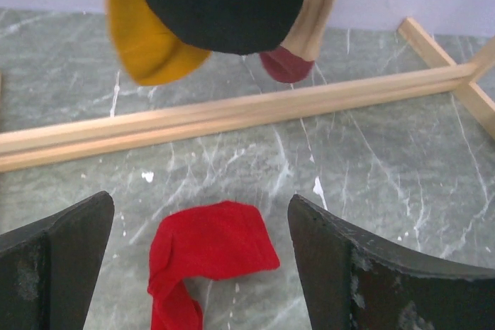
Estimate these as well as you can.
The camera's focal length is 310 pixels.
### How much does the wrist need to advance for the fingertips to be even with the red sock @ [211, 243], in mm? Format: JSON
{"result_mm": 16}

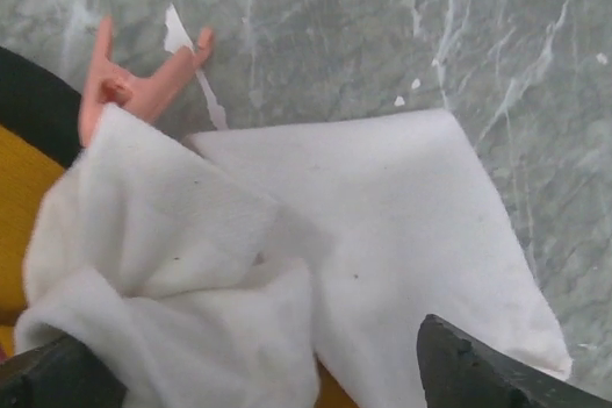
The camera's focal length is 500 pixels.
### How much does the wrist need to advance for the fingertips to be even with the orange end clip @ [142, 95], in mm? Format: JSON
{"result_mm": 53}

